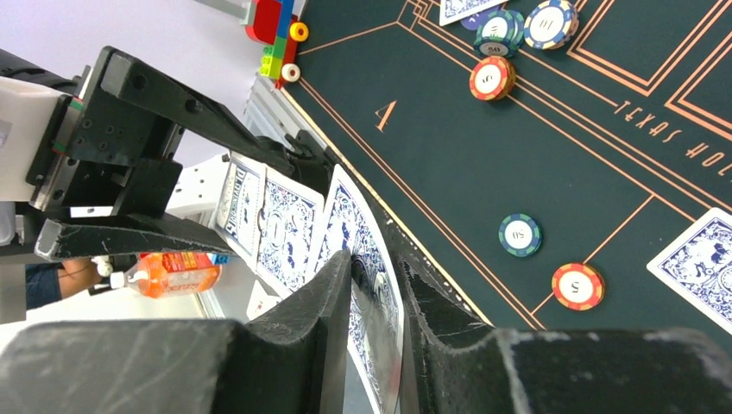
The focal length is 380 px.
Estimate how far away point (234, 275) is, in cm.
80.4
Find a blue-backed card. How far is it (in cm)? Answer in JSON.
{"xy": [291, 213], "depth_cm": 19.7}
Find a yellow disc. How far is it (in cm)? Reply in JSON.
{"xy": [298, 29], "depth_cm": 59.4}
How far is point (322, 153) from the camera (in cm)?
57.4
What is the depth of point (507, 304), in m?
0.379
